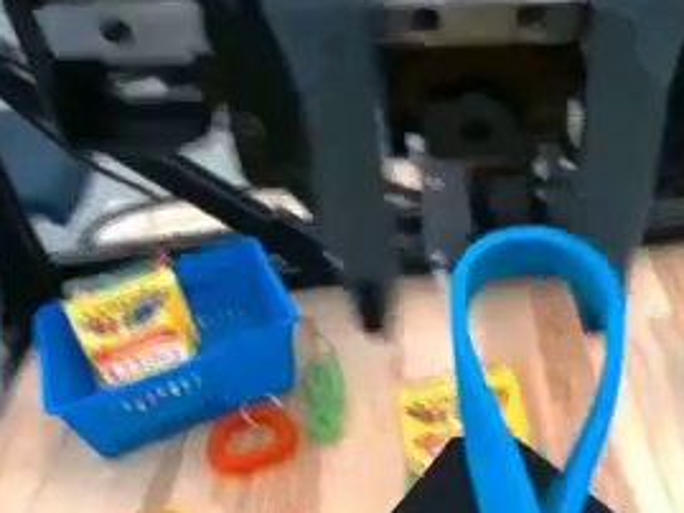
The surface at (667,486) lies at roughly 15.9 in from the camera.
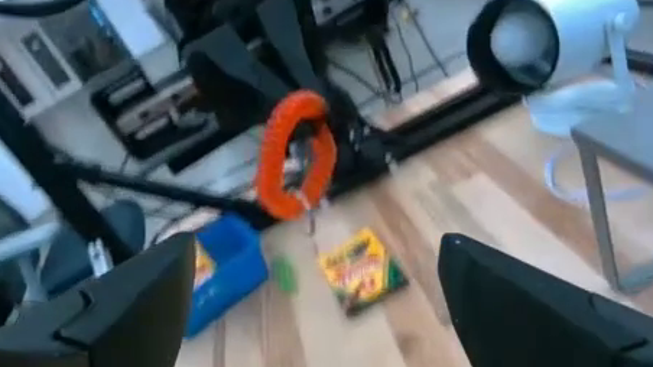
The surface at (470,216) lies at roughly 20.9 in from the camera.
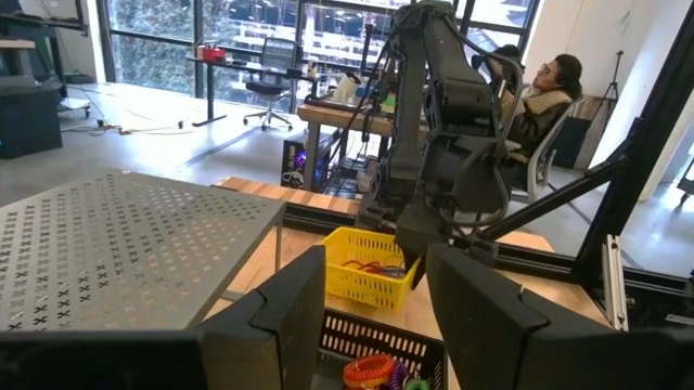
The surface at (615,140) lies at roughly 147.5 in from the camera.
